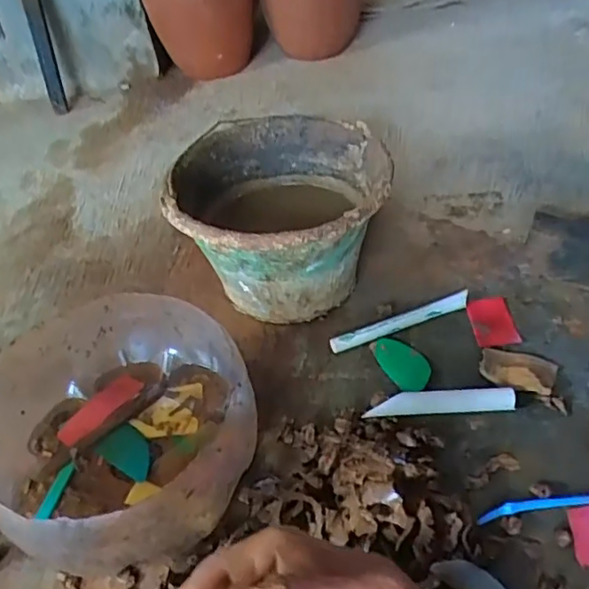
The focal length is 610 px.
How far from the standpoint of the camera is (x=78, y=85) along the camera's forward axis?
1.32 metres

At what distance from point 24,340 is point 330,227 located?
1.024ft

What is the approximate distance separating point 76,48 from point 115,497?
106.0 centimetres

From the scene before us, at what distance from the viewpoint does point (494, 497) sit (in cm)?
52.9

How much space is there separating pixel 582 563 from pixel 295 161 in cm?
54.1

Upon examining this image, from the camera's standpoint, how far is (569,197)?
82.6 centimetres

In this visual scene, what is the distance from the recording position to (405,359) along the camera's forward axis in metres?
0.65

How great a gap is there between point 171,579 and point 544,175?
0.68 m

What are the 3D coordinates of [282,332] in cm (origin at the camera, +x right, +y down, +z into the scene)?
(-1.4, 4.5, 71.8)

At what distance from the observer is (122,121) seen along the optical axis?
4.036 ft

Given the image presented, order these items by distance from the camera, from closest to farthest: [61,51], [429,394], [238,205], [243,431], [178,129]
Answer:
[243,431]
[429,394]
[238,205]
[178,129]
[61,51]

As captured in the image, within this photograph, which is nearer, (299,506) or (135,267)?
(299,506)

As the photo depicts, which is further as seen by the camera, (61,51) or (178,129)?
(61,51)

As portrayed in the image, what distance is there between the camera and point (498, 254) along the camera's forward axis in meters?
0.76

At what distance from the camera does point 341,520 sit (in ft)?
1.67

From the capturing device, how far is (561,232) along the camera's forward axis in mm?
693

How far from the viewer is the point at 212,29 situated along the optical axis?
1240 mm

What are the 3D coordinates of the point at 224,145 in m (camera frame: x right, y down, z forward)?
(-0.088, -0.189, 0.769)

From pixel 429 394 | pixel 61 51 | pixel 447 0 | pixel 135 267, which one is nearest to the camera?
pixel 429 394

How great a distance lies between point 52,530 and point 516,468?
392mm

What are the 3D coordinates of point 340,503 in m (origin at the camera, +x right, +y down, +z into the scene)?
(0.039, 0.181, 0.525)

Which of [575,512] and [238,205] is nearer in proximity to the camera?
[575,512]

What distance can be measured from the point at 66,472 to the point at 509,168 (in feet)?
2.27
